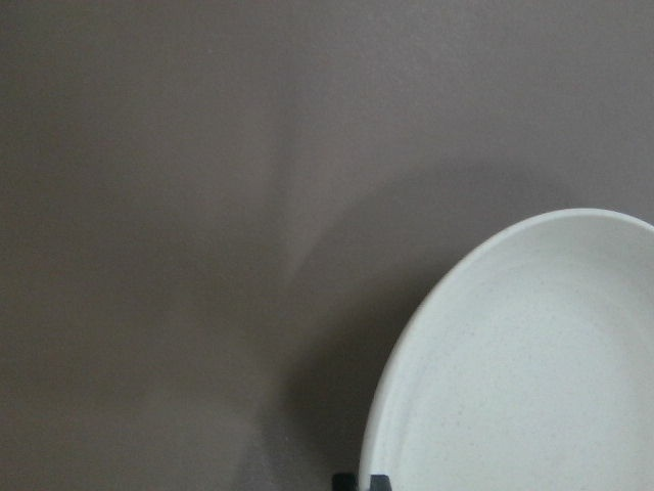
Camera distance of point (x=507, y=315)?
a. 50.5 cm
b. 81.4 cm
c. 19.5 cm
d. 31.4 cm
c
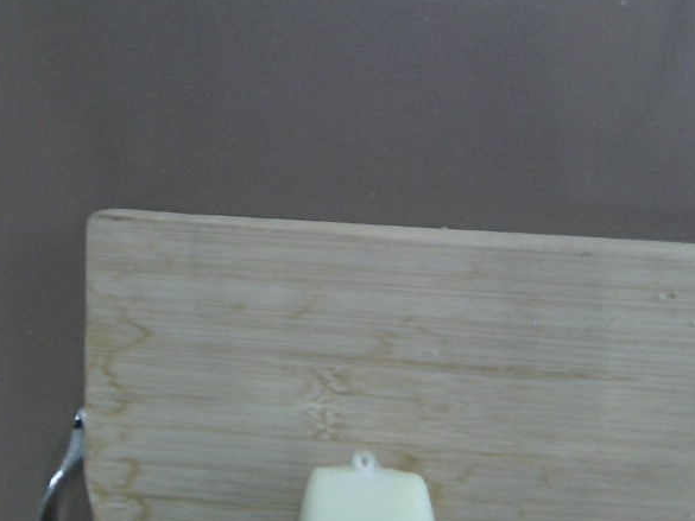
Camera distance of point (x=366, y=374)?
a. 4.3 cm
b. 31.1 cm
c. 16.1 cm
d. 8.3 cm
c
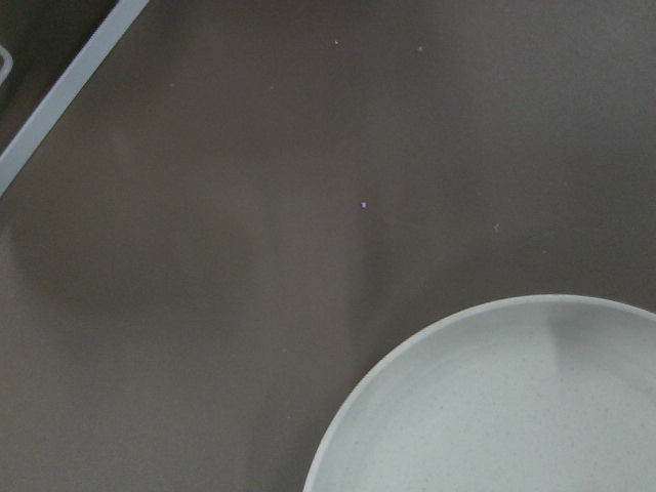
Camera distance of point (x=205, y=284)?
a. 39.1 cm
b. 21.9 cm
b
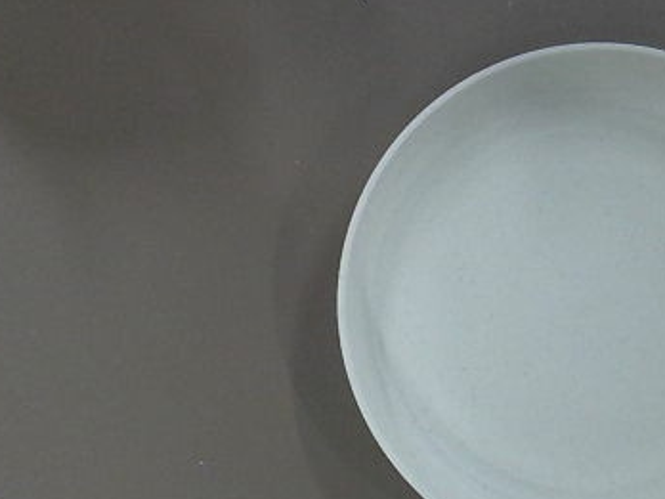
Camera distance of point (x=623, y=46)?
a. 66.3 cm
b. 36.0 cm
b
